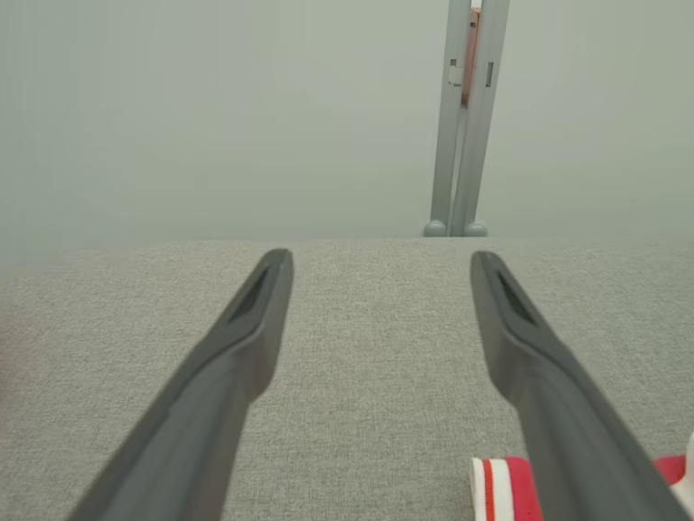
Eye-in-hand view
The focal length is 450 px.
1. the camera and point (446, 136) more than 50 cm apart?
yes
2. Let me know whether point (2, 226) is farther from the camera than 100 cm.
no
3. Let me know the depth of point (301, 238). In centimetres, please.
76.4 cm
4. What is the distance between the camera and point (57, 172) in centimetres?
69.9 cm
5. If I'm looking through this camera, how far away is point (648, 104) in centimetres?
63.9 cm
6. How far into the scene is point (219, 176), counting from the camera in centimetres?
70.7 cm
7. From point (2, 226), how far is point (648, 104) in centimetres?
105.3 cm
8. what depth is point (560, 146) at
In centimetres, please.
67.6 cm
